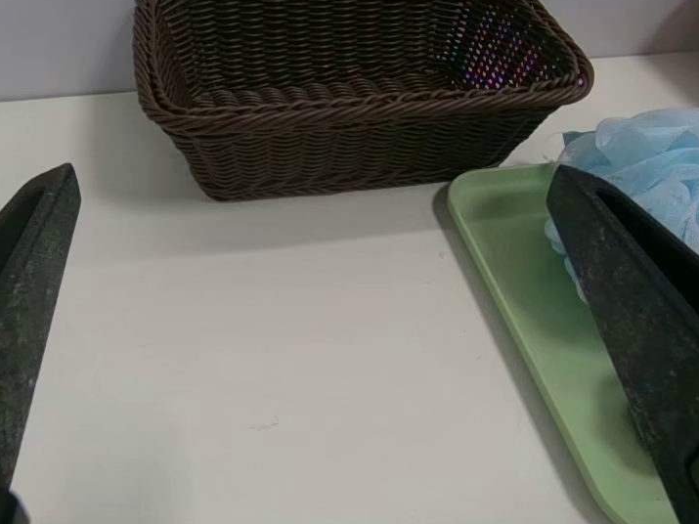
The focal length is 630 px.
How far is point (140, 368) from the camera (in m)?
0.363
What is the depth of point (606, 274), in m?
0.101
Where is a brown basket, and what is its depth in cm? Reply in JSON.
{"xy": [356, 73], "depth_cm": 56.8}
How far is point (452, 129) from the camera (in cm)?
41.3
